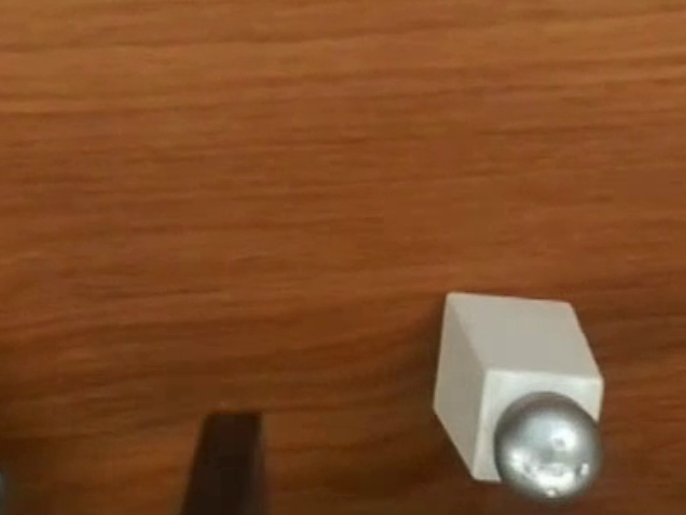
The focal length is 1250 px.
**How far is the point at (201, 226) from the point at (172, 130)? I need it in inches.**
The distance is about 1.1 in.

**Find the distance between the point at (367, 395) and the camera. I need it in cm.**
It's about 35.1 cm away.

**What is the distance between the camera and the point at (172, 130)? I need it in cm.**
The depth is 33.4 cm.

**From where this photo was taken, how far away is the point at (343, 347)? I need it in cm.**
Depth: 34.8 cm.

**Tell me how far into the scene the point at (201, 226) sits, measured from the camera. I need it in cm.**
Roughly 34.0 cm.

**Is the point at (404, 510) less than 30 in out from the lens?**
Yep.

